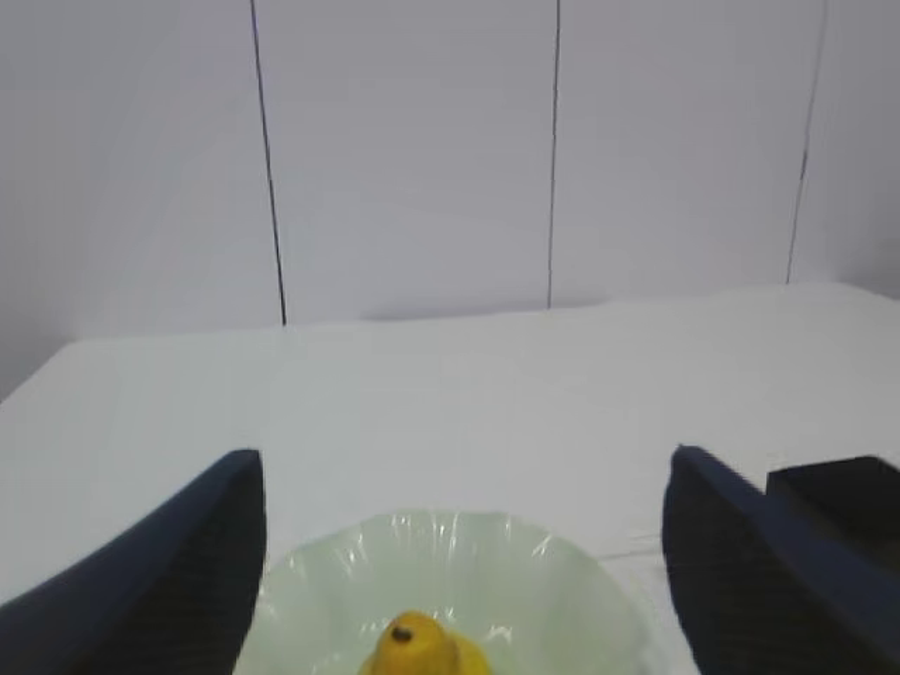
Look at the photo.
Operator: For the plate at (561, 575), what's the left/right correction for the gripper? Answer in inches. Answer in JSON. Positive means right.
Robot: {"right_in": 2.4}
Operator: Tell me the along-axis distance from the gripper's tips to the plate at (561, 575). Answer in inches. Answer in JSON.
Robot: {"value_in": 8.9}
